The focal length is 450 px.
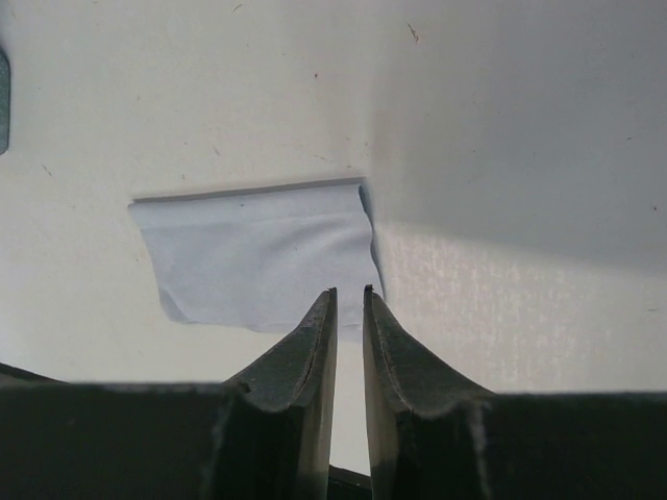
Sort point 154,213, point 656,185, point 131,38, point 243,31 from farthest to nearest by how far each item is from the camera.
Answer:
point 154,213 > point 131,38 > point 243,31 > point 656,185

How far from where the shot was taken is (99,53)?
212 mm

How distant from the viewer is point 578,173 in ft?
0.448

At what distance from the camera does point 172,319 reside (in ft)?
0.869

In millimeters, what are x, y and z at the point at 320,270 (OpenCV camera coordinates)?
(-6, 9, 199)

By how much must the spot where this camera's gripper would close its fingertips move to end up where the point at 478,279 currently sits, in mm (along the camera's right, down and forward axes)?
(49, -6, 17)

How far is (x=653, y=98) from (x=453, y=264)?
0.081m

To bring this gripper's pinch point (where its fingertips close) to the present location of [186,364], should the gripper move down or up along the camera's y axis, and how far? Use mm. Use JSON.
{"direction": "down", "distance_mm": 53}

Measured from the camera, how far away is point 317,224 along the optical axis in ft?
0.623

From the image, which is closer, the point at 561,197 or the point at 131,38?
the point at 561,197

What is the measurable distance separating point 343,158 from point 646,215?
104 mm

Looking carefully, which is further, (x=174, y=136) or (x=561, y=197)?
(x=174, y=136)

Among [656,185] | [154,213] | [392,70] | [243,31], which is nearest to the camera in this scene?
[656,185]

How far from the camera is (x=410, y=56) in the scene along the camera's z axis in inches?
5.81

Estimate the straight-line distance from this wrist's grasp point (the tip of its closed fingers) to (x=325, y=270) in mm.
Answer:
50

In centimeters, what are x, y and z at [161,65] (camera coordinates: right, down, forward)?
(-7.5, -8.1, 19.8)

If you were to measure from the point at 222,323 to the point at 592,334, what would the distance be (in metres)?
0.177

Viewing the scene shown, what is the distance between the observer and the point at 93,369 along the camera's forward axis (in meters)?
0.335

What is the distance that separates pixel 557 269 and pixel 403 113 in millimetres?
76

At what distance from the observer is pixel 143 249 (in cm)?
25.3

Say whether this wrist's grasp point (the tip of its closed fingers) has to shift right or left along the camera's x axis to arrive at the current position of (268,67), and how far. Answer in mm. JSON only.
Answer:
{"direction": "left", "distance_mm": 30}

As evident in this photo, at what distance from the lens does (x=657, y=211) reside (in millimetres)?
130

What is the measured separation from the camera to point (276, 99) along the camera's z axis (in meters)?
0.177

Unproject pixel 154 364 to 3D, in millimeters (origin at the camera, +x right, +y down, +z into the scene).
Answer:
(-115, 73, 293)

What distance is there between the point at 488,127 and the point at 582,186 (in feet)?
0.115

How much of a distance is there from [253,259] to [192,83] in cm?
8.2

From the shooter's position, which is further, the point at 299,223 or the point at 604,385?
the point at 299,223
